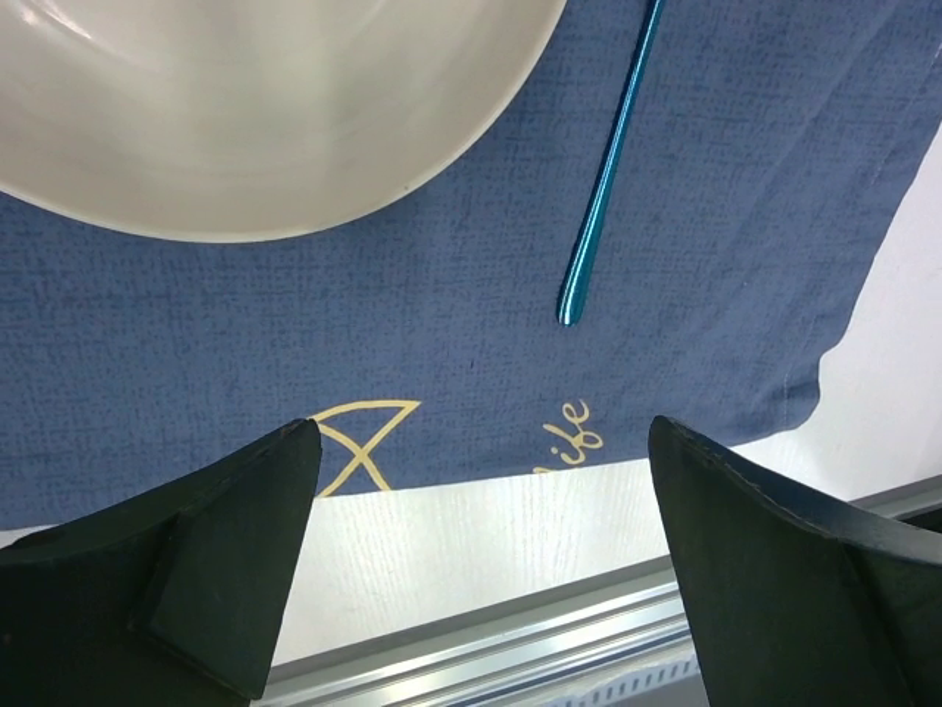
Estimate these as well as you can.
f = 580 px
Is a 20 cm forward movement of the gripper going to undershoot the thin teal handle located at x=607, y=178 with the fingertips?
no

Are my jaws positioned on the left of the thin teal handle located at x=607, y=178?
yes

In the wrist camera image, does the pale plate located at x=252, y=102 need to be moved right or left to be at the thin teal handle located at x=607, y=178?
right

